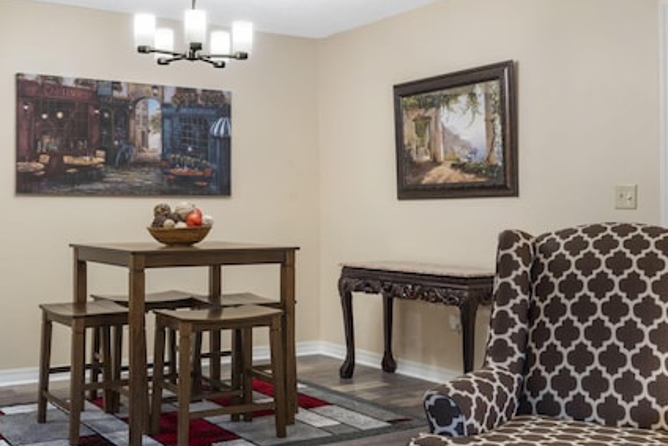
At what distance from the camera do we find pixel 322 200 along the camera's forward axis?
240 inches

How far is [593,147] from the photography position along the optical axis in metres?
4.20

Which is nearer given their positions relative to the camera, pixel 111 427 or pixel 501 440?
pixel 501 440

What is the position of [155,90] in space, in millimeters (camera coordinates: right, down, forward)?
(-1158, -857, 5312)

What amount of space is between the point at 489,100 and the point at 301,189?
1781 mm

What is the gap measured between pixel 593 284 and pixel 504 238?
0.31 m

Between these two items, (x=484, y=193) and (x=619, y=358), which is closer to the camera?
(x=619, y=358)

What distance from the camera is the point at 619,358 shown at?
246 cm

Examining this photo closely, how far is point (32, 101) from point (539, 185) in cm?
296

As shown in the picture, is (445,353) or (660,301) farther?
(445,353)

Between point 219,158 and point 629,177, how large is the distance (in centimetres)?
270

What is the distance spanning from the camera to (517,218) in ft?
15.1

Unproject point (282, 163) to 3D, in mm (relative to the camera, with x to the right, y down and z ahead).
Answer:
(-366, -427, 5911)

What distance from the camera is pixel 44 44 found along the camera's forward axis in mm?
4920

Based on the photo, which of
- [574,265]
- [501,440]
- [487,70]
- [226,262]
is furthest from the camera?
[487,70]

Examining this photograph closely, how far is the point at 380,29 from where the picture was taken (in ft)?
18.1

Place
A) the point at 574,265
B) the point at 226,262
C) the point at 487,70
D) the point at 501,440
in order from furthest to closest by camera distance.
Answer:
the point at 487,70
the point at 226,262
the point at 574,265
the point at 501,440

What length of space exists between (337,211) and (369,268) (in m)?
1.15

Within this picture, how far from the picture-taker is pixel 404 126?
5.27m

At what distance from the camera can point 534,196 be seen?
4.49 meters

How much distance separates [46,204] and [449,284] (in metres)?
2.45

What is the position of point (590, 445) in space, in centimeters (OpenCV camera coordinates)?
(64, 56, 213)

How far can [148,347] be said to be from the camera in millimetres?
5306
